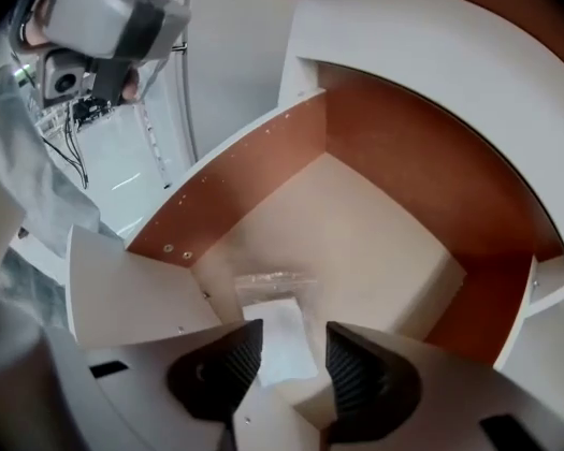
Question: How far is the open drawer near x=239, y=194 from me, looking through this camera in centimetres?
Answer: 17.8

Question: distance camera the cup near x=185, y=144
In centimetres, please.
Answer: Not in view.

